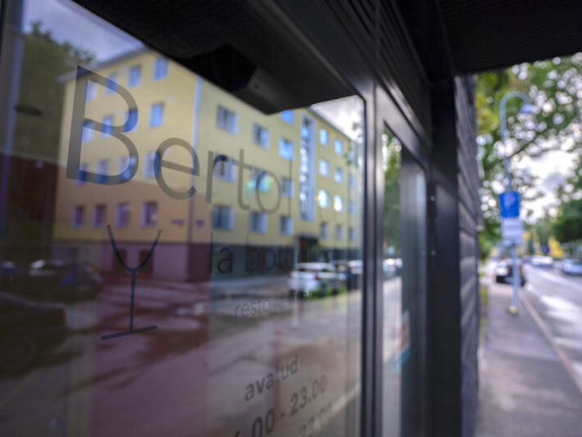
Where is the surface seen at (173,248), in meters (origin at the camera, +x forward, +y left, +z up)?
(3.03, 0.98, -0.25)

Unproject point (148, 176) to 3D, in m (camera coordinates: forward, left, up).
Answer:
(1.18, 0.46, 0.14)

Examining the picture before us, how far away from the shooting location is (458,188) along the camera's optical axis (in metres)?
2.23

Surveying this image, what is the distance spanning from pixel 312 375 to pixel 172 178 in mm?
1320

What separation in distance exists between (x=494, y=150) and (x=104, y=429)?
1261 cm

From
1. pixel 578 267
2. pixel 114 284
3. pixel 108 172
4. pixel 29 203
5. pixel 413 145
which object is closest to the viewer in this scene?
pixel 108 172

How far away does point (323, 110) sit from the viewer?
1.89m

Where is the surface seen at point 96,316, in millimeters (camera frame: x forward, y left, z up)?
(8345, 4428, -2237)

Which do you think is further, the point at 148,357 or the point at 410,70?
the point at 148,357

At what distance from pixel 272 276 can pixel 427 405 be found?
1.31 m

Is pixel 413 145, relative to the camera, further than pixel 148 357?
No

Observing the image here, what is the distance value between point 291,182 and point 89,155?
1.06 m

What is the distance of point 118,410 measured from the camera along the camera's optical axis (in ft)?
13.5

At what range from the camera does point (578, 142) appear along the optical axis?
1186 centimetres

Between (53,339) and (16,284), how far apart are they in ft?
10.8

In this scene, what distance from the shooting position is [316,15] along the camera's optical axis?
96 cm

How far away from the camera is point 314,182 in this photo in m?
2.09

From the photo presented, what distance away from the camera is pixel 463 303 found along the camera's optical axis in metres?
2.45

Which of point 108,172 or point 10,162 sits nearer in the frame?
point 108,172

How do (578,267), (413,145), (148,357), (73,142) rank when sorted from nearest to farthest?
(73,142) < (413,145) < (148,357) < (578,267)

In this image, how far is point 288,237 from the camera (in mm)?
1801

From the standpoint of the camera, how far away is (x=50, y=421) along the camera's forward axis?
4129 mm

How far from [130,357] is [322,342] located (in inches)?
158
